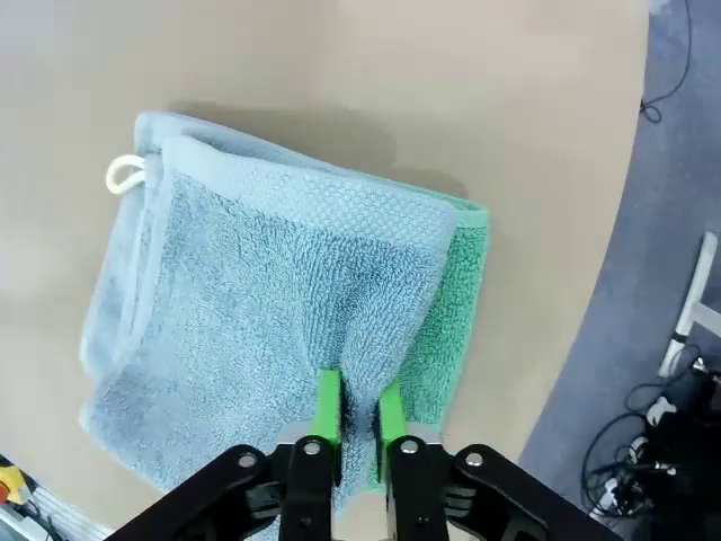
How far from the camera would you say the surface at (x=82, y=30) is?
19.4 cm
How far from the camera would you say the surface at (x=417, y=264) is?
14.6 cm
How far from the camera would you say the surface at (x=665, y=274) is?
103.0 cm
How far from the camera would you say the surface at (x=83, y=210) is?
22.4 cm
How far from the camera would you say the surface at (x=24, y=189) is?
22.6 cm
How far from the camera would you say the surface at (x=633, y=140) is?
18.3 cm
